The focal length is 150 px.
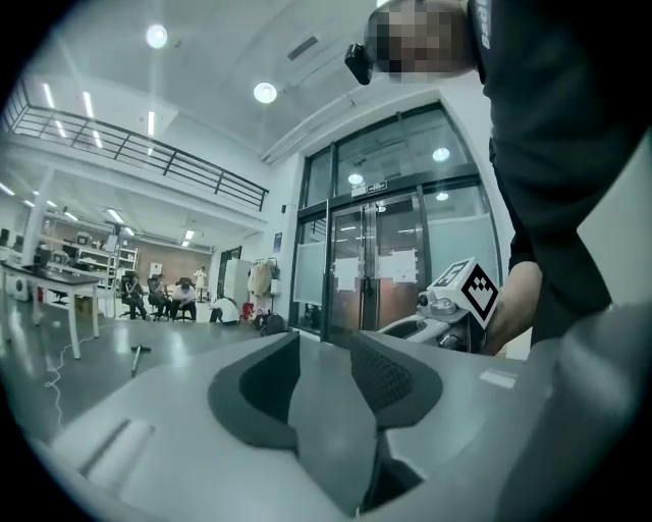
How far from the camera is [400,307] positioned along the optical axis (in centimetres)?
190.0

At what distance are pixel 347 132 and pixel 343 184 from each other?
52.99 inches

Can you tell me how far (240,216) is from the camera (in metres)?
3.33

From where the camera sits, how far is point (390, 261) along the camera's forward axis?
6.848 feet

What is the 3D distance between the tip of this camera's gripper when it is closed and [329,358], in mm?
2253

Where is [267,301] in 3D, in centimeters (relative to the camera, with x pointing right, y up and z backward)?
(-126.8, -93.3, -314.1)

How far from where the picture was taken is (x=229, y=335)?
226.1cm

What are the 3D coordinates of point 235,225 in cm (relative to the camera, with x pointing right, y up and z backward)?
(-224.1, 80.0, -347.0)

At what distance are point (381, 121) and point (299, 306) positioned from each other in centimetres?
437.9

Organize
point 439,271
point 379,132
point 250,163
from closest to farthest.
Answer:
point 439,271
point 379,132
point 250,163

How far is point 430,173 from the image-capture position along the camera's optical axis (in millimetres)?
1828

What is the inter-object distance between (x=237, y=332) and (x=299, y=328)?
1175mm

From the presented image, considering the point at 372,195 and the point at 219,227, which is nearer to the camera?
the point at 372,195

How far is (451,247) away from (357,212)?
1541 mm

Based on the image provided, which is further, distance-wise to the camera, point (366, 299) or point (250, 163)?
point (250, 163)

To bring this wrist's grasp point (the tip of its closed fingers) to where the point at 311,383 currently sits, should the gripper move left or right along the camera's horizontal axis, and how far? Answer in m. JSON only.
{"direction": "left", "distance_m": 0.165}

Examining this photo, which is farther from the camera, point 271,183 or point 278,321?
point 271,183

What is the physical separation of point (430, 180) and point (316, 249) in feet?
7.42

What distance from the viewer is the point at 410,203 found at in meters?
2.02

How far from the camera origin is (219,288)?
5825 millimetres

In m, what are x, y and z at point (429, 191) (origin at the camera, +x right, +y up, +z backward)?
(1.489, 0.968, -1.888)

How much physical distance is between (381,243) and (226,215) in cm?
324.2

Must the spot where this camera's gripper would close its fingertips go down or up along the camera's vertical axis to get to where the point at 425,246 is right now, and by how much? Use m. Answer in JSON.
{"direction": "up", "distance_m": 0.208}

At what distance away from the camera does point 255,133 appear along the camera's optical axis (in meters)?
3.23

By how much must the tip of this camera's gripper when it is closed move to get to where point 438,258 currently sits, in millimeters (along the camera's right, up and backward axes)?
(1434, 48, -1621)

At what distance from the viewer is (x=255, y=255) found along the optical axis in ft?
12.98

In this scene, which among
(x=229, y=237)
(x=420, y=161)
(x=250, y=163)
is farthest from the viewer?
(x=229, y=237)
